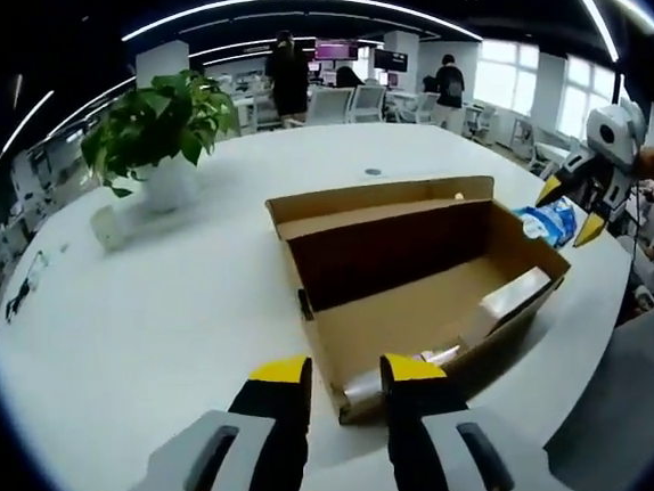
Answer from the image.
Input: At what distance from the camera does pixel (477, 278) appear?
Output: roughly 0.281 m
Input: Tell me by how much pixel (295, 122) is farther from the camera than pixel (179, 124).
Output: roughly 1.639 m
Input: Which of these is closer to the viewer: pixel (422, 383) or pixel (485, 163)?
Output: pixel (422, 383)
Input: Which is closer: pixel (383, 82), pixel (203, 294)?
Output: pixel (203, 294)
